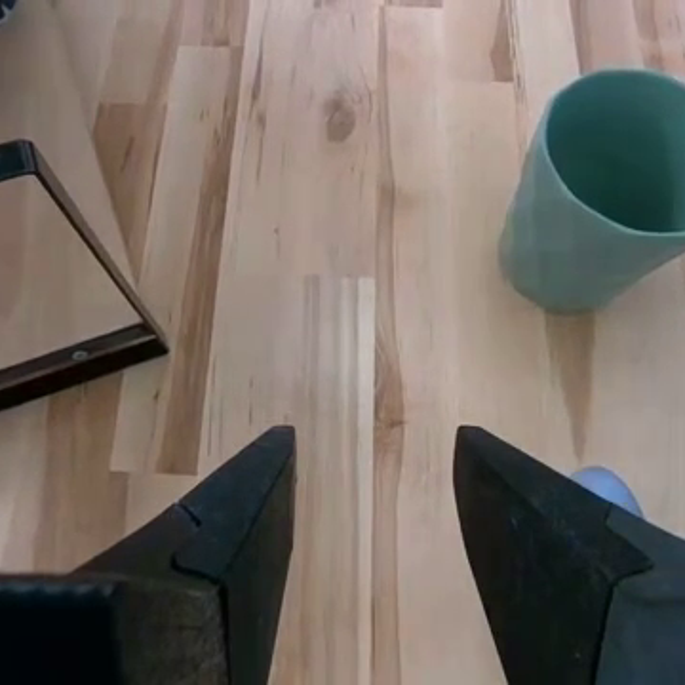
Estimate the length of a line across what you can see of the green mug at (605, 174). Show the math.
True size ≈ 8.8 cm
Edge pixels: (557, 96), (662, 264)
Size in the image = √((662 - 557)² + (264 - 96)²) = 198 px
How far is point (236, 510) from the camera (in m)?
0.073
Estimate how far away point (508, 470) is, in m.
0.085
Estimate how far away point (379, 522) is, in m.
0.302
